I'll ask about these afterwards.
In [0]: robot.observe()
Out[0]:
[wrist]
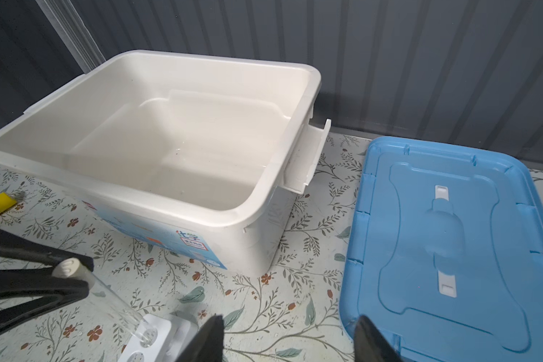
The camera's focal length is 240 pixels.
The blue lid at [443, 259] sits 0.30m from the gripper's fingertips.
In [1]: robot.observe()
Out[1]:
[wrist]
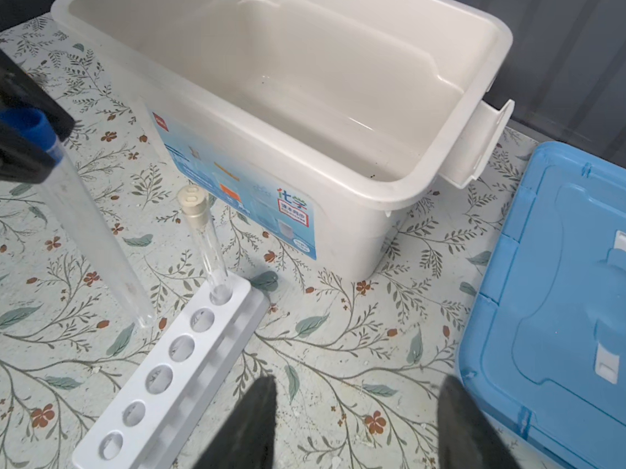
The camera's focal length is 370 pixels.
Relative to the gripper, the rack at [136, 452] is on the left.
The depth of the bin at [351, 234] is 0.28m.
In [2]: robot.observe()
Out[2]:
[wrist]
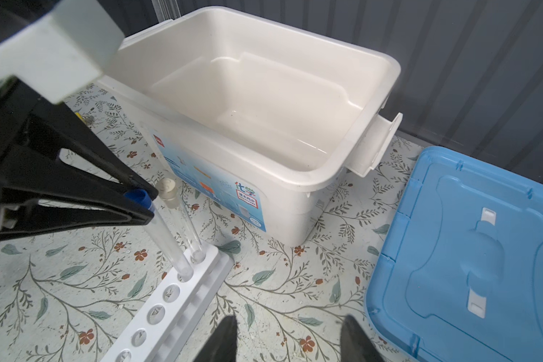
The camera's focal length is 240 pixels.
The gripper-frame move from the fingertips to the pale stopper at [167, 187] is 0.09m left, 0.00m up and 0.11m forward.
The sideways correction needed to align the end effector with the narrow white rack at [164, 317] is 0.12m left.
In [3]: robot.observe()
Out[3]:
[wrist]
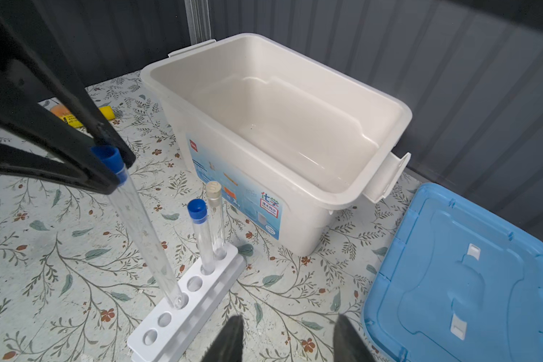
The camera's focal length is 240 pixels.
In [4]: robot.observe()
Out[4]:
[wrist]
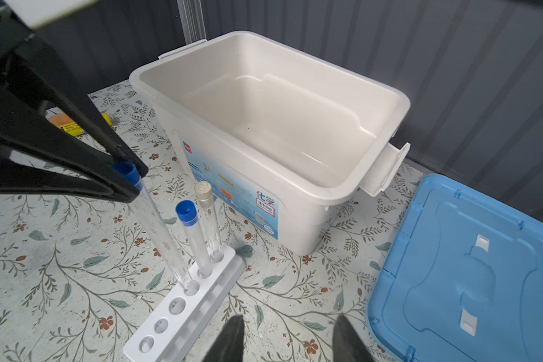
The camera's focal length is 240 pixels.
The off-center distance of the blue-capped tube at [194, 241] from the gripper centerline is 0.09m left.
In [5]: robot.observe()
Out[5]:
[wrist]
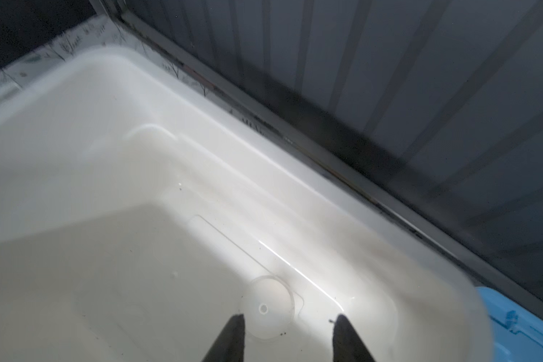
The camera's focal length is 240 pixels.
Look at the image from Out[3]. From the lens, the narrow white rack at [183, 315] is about 0.27m away.
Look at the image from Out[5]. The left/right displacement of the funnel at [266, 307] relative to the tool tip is 0.02m left.
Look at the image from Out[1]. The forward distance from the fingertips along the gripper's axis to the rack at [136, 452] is 0.07m.
